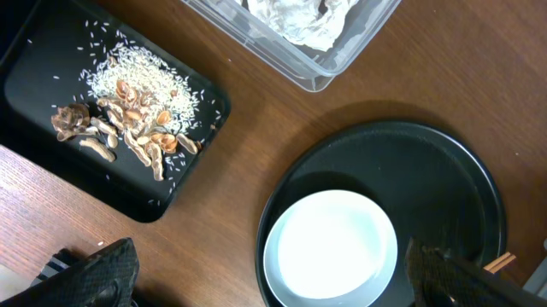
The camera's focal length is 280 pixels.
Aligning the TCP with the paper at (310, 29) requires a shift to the right.
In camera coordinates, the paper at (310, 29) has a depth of thirty-four centimetres.
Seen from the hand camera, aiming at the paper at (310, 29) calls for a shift up.
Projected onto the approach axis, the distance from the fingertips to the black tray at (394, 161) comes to twenty-eight centimetres.
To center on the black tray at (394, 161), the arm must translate right.
